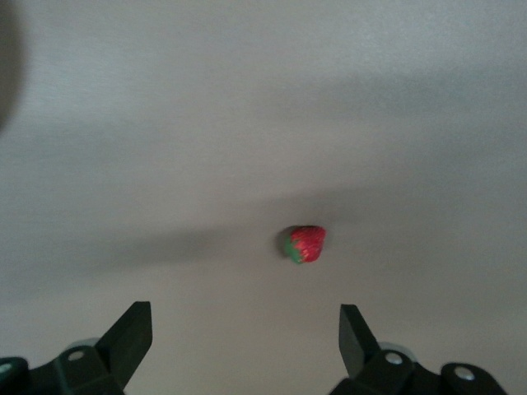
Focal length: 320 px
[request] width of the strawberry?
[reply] 0.031 meters.
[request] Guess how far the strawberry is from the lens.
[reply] 0.264 meters.
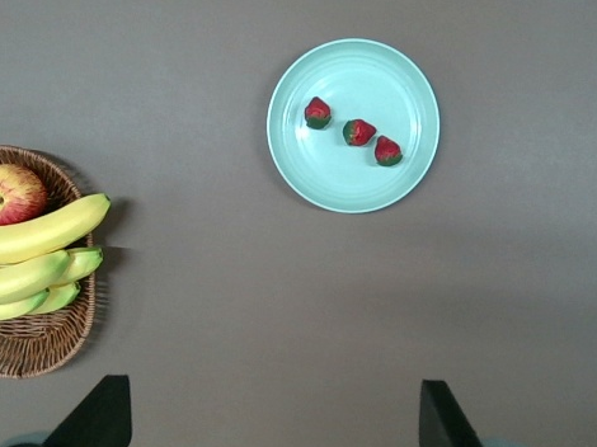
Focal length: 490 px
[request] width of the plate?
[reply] 0.199 meters.
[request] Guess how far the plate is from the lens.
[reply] 0.591 meters.
